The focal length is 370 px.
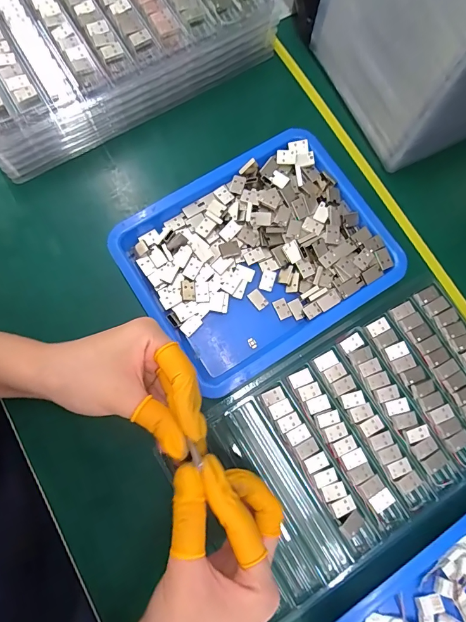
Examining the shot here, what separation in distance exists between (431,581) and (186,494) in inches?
8.66

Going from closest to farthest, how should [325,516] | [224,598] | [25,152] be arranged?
[224,598] → [325,516] → [25,152]

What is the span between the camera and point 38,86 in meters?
0.32

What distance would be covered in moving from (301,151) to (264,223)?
79 mm

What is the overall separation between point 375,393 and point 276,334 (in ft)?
0.32

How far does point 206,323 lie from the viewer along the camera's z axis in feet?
1.07

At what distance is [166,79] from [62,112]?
0.10 m

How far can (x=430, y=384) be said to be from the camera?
0.32 meters

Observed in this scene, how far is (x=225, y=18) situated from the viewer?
348 mm

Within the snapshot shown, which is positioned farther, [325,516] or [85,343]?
[325,516]

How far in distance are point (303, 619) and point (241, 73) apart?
49.6 centimetres

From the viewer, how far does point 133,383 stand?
23.6cm

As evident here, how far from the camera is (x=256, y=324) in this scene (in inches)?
12.89

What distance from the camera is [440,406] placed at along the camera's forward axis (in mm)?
313

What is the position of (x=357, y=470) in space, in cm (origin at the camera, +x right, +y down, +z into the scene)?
(10.1, 13.0, 30.0)

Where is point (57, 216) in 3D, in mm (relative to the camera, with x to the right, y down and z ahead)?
(-162, -87, 342)

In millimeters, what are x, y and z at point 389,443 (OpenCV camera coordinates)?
(130, 110, 306)

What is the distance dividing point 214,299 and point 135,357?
11.0 centimetres

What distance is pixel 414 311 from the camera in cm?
33.2

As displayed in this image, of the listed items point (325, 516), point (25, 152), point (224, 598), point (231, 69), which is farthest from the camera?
point (231, 69)

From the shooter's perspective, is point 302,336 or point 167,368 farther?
point 302,336

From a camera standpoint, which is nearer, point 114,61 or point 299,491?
point 299,491

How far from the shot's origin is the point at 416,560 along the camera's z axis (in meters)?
0.27
